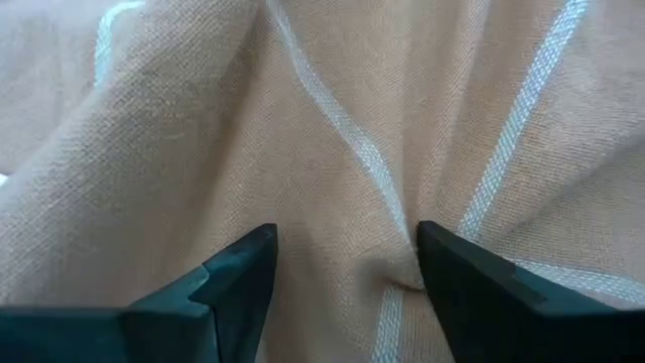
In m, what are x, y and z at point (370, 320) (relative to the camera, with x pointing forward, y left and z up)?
(0.103, -0.015, -0.044)

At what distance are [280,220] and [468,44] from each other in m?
0.09

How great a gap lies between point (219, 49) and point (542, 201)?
11.5 cm

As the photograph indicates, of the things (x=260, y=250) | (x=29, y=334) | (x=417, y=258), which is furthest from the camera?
(x=417, y=258)

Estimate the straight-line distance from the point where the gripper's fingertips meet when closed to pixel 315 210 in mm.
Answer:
16

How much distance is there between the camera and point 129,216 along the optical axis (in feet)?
0.35

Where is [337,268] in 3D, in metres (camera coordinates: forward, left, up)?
(0.103, -0.004, -0.027)

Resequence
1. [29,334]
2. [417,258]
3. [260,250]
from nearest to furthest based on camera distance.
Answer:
1. [29,334]
2. [260,250]
3. [417,258]

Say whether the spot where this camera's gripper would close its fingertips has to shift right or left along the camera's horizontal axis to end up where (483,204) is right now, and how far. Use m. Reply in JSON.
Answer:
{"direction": "right", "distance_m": 0.040}

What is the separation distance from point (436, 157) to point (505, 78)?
0.04 m

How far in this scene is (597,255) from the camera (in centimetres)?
10.1

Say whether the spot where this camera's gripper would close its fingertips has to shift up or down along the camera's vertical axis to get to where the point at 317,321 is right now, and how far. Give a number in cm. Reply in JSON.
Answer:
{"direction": "down", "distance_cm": 2.6}

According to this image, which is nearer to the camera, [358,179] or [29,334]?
[29,334]

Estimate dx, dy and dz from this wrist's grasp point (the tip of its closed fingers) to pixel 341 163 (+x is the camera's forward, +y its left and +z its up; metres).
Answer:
(0.002, 0.004, 0.025)

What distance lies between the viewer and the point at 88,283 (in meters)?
0.10

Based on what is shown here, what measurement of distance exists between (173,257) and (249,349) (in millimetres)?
55

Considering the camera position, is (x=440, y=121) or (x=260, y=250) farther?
(x=440, y=121)

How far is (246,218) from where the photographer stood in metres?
0.11

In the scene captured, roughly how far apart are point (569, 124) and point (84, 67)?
6.63 inches

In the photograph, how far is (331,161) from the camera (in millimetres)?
112

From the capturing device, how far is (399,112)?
113 mm

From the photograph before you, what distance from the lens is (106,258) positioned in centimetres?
10.5

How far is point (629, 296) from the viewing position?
0.10 m

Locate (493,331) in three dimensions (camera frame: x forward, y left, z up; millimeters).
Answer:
(68, -36, -32)

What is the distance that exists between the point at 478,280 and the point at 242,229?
0.237ft

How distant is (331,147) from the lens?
0.369 ft

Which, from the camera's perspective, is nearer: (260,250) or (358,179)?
(260,250)
